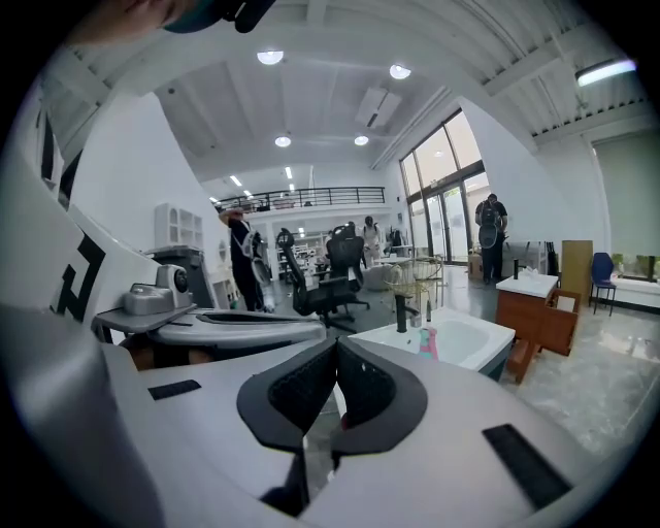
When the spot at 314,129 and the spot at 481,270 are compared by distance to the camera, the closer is the spot at 481,270.
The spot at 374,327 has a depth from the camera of 1.56 metres.
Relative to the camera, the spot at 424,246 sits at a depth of 5.01 metres.
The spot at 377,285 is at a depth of 2.87 metres.
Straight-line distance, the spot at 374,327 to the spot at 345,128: 6.13 metres.
